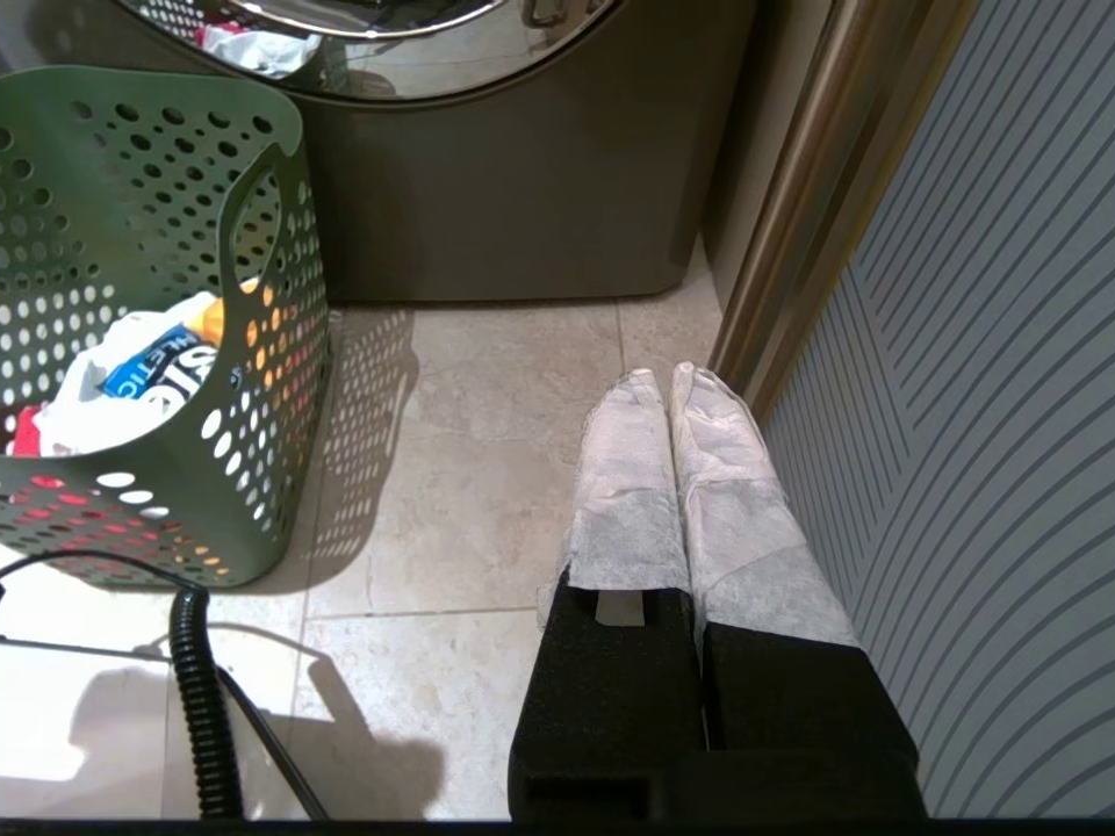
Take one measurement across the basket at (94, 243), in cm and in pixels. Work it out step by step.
True size ~ 41.0 cm
Edge pixels: (94, 67), (94, 548)
Apparent size = 548 - 67 = 481 px
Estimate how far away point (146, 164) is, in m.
0.706
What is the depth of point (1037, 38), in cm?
25.7
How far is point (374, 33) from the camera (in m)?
0.613
